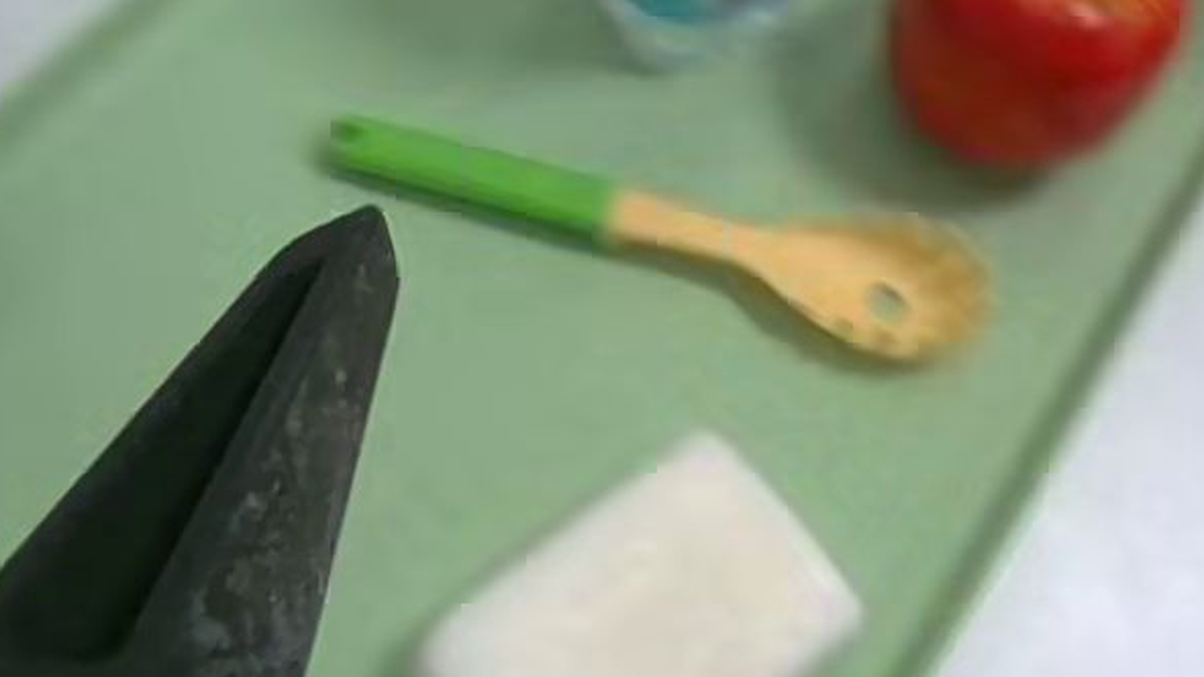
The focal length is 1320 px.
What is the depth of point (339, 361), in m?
0.106
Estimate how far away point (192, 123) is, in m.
0.343
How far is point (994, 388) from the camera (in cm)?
34.7
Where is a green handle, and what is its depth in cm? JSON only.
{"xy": [392, 153], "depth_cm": 33.5}
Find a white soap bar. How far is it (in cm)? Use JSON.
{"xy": [619, 653], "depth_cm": 28.0}
